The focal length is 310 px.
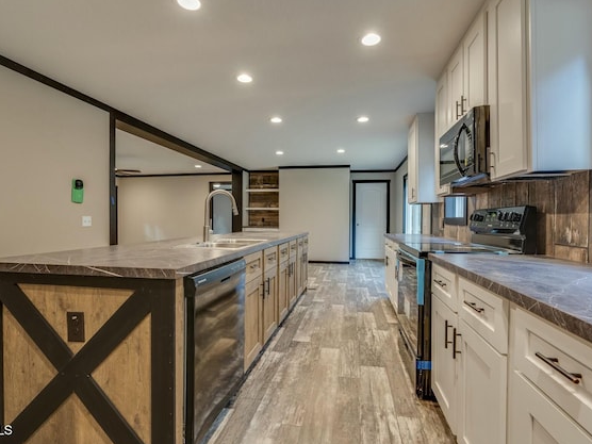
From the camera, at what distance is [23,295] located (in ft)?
4.35

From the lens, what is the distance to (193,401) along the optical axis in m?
1.34

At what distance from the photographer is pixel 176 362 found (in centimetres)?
125

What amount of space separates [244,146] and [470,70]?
414 centimetres

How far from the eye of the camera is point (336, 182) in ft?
24.3

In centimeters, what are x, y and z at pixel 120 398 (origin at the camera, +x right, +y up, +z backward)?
(-72, -72, -127)

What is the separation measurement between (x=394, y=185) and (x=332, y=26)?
20.4ft

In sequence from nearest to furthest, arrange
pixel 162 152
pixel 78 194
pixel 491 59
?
pixel 491 59
pixel 78 194
pixel 162 152

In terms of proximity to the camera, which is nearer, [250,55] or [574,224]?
[574,224]

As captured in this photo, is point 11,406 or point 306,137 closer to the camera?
point 11,406

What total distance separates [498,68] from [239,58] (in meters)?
1.82

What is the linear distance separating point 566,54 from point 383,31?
3.67 ft

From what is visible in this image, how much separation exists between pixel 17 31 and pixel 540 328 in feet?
10.9

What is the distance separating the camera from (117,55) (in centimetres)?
247

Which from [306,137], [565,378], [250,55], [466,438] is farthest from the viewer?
[306,137]

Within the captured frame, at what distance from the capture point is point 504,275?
1156 mm

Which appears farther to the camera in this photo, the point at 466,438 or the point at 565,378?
the point at 466,438

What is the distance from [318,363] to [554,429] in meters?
1.80

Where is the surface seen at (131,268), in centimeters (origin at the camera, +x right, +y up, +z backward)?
(-66, -19, -124)

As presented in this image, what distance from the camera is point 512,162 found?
1.53 metres

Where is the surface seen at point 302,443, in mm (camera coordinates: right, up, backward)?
(35, -1102, -1541)

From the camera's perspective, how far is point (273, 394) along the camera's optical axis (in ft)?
6.47

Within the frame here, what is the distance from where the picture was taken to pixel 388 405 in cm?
186
